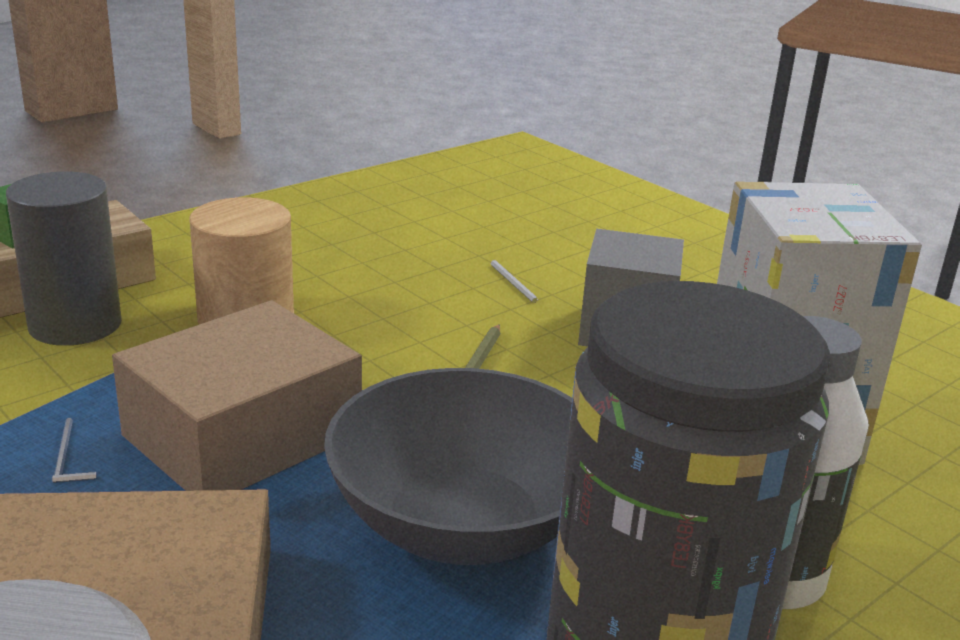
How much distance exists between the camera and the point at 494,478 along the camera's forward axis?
512 millimetres

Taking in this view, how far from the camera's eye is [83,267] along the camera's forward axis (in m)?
0.593

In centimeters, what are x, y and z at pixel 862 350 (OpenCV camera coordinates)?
(18.0, 1.4, 51.5)

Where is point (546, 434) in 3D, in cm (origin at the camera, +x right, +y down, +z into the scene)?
(3.1, 5.4, 51.2)

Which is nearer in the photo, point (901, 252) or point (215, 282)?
point (901, 252)

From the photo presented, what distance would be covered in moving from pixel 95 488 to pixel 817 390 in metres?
0.327

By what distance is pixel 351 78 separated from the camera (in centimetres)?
327.0

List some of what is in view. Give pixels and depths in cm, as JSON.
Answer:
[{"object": "box", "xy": [234, 396], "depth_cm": 48.5}, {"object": "jar", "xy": [687, 465], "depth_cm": 32.7}]

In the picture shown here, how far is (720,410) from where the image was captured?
0.321m

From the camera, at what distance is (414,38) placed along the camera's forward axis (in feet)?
12.273

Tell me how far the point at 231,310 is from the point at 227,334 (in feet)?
0.274

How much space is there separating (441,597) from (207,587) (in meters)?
0.098

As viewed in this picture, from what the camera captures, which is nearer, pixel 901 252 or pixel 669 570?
pixel 669 570

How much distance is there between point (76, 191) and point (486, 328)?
0.242 meters

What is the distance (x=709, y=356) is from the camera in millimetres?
336

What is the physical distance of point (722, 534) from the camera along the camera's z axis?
1.109ft

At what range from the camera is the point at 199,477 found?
1.584 feet

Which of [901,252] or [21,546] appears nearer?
[21,546]
